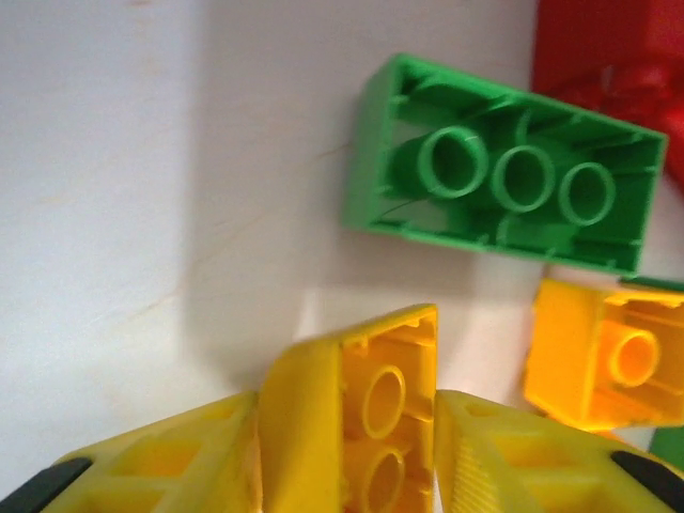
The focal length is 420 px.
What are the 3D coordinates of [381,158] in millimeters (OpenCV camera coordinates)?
(7, -18, 76)

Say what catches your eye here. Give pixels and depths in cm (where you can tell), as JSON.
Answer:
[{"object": "green brick", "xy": [502, 176], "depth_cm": 8.7}, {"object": "yellow brick", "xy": [374, 358]}, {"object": "orange-yellow brick", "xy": [604, 358], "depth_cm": 9.6}]

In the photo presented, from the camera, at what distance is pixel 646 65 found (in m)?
0.082

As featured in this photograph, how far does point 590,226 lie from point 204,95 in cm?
8.9

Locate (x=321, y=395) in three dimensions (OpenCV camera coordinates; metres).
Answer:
(-0.004, 0.026, 0.077)

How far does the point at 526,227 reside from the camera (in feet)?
0.314

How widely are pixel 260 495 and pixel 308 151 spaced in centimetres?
7.3

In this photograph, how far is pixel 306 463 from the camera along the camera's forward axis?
7.8 centimetres

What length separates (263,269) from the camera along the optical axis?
0.092m

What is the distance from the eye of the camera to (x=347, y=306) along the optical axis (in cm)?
9.8

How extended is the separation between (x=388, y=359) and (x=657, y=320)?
6.8 centimetres

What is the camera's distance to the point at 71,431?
3.34 inches

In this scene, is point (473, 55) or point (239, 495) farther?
point (473, 55)

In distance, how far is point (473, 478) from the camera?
0.066 m

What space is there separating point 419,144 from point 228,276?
0.048 meters

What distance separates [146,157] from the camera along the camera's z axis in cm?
8.3
